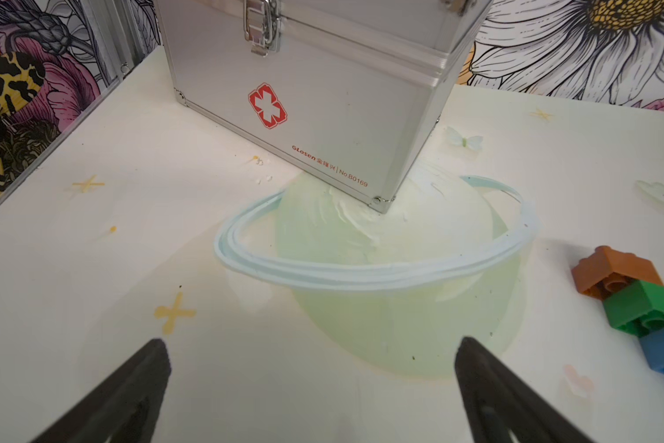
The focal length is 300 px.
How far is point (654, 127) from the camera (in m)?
0.395
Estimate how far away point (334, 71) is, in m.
0.196
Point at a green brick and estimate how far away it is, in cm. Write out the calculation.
Location: (646, 306)
Endpoints: (652, 283), (659, 329)
Apparent span = √((659 - 652)² + (329 - 283)²) = 47 px
True span ≈ 2.9 cm
Depth = focal length × true span / apparent span = 300 × 2.9 / 47 = 18.5 cm
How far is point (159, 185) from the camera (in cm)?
25.0
